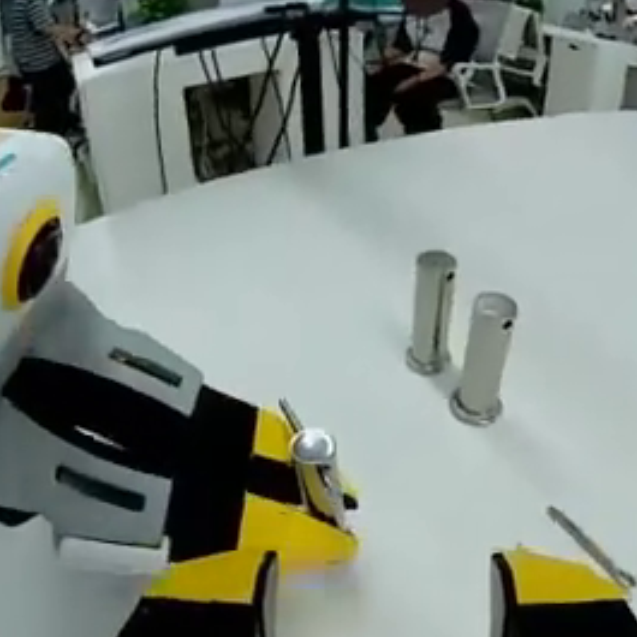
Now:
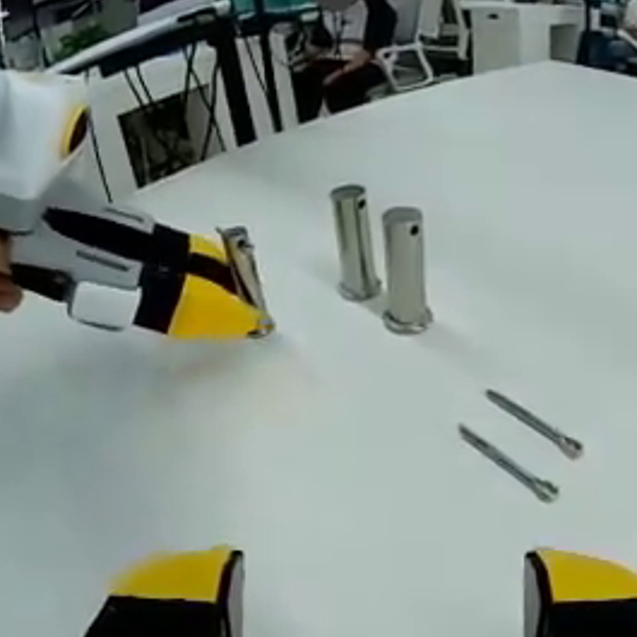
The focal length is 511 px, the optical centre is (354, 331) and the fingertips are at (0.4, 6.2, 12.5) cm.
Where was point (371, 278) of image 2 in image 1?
[441, 352]
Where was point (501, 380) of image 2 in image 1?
[562, 494]
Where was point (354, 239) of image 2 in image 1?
[433, 308]
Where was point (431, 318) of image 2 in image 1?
[500, 411]
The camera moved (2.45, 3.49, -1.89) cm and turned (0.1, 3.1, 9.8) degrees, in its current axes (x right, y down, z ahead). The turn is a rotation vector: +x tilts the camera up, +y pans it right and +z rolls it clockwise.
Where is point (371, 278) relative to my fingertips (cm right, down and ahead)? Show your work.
Match in image 1: (441, 352)
Lens distortion: small
With the camera's turn undone = (441, 352) rotated by (-0.1, -3.1, -9.8) degrees = (415, 340)
Shift in y = 340 - 278 = 62 px
Pixels from centre = 340 - 331 = 9 px
Depth = (focal length * move down - pixels from centre * move ahead) / shift = (511 * 3.49 - 9 * (-1.89)) / 62 = (1783.39 - (-17.01)) / 62 = 1800.4 / 62 = 29.0 cm
Right of the camera = (x - centre x) * depth / focal length = (371 - 354) * 29.0 / 511 = 1.0 cm
Down from the camera = (y - centre y) * depth / focal length = (278 - 331) * 29.0 / 511 = -3.0 cm
From the fingertips = (right, down, depth) - fingertips = (1.0, -3.0, 29.0) - (0.4, 6.2, 12.5) = (0.6, -9.2, 16.5) cm
Would closing now pinch that exact spot? no
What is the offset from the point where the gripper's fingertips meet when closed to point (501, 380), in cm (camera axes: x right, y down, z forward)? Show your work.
Match in image 1: (562, 494)
Lens distortion: too large to triangulate
Depth by eye ~ 23.6 cm
Right of the camera ~ 7.0 cm
Down from the camera ~ 2.4 cm
From the fingertips = (right, down, depth) - fingertips = (7.0, 2.4, 23.6) - (0.4, 6.2, 12.5) = (6.6, -3.8, 11.1) cm
Would closing now pinch that exact spot? no
